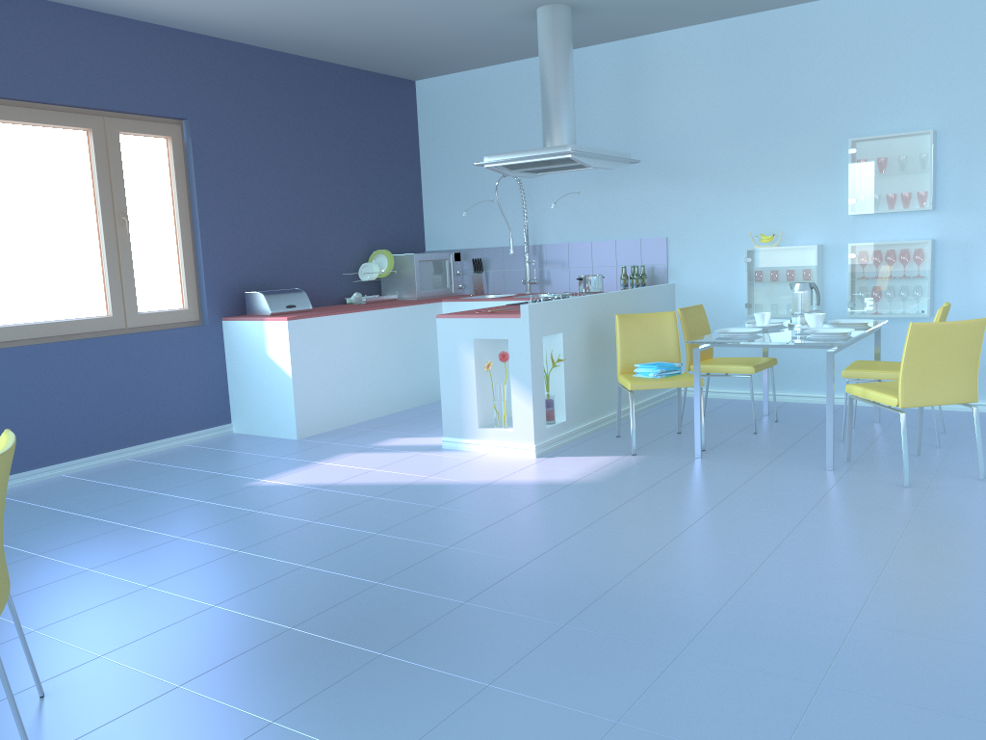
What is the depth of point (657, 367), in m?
4.571
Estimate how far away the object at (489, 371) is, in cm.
464.3
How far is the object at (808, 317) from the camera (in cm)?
465.3
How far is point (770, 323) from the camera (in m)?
4.855
